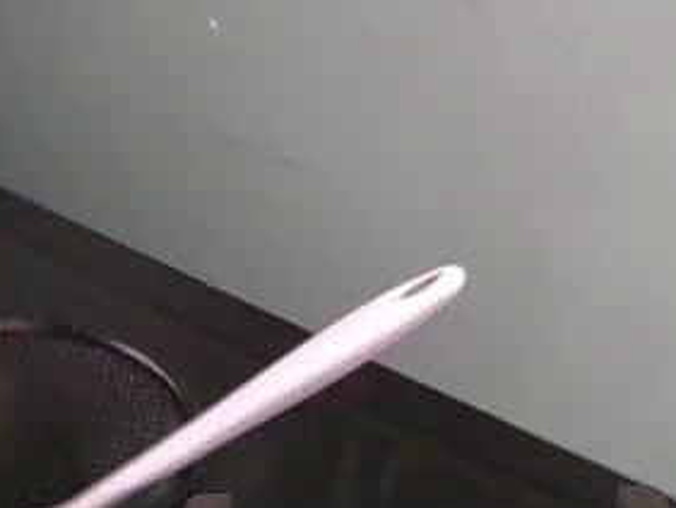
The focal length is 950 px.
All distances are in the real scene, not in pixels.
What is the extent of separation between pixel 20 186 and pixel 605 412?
22.77 inches

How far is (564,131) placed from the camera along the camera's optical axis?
727mm

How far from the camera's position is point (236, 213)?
85.0 centimetres

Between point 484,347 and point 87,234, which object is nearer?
point 87,234

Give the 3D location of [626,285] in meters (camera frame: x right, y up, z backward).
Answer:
(0.232, -0.024, -0.759)

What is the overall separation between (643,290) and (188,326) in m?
0.423

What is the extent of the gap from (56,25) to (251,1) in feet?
0.634

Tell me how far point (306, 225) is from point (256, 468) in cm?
43.7

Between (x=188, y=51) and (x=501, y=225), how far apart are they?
0.303 m

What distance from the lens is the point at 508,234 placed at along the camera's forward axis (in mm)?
775

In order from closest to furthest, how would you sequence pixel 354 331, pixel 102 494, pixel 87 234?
1. pixel 354 331
2. pixel 102 494
3. pixel 87 234

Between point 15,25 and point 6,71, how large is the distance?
46mm

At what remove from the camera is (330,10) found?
29.53 inches

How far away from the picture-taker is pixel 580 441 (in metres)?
0.828

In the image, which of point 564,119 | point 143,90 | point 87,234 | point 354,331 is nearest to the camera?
point 354,331

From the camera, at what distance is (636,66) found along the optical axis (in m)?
0.690

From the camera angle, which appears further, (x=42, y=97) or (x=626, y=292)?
(x=42, y=97)

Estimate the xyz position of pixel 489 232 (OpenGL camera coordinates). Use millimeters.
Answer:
(125, 19, -779)

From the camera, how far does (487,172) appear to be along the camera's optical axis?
760mm

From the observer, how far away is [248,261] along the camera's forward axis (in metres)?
0.866

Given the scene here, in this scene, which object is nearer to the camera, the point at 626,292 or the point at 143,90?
the point at 626,292

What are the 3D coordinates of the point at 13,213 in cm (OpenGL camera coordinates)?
(-17.5, 2.3, -51.3)

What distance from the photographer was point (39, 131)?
0.887 metres
